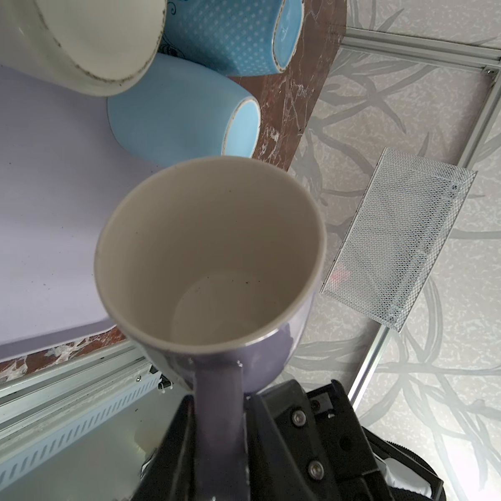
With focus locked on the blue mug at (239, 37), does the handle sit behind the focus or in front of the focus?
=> In front of the focus.
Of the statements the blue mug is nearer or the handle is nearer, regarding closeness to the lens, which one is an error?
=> The blue mug is nearer.
